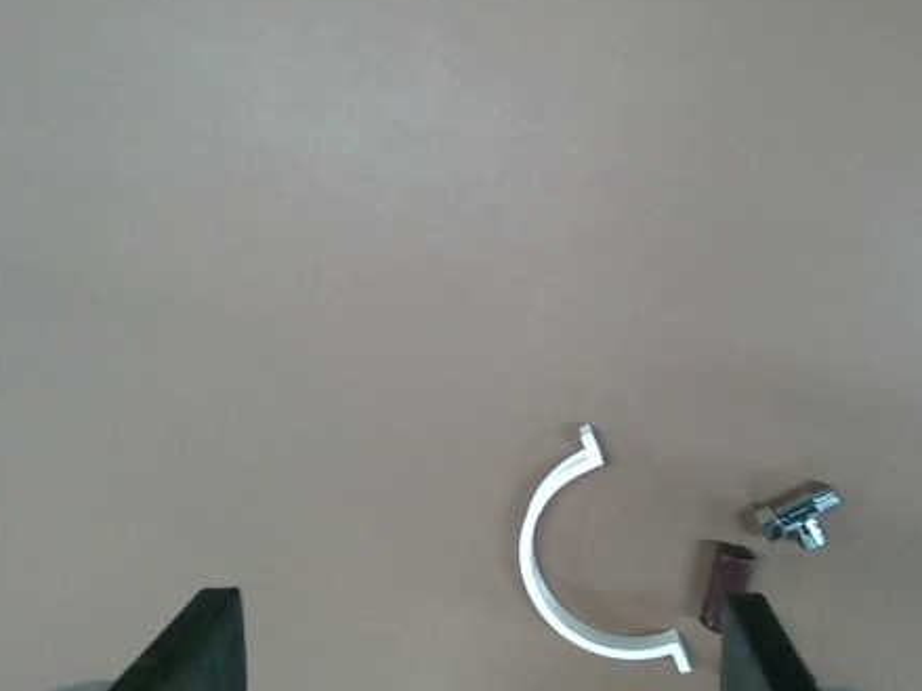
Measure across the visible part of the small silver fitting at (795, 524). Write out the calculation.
True size ≈ 5.8 cm
Opposite edges: (769, 539), (838, 500)
Size in pixels = √((838 − 769)² + (539 − 500)²) = 79 px
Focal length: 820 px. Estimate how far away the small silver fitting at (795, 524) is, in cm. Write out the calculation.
Distance from the camera = focal length × true size / size in pixels = 820 × 5.8 / 79 = 60.2 cm
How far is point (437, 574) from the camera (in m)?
0.64
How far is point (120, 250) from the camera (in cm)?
64.0
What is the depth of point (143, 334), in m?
0.65
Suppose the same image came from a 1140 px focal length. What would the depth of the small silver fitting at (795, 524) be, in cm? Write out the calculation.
Distance from the camera = focal length × true size / size in pixels = 1140 × 5.8 / 79 = 83.7 cm
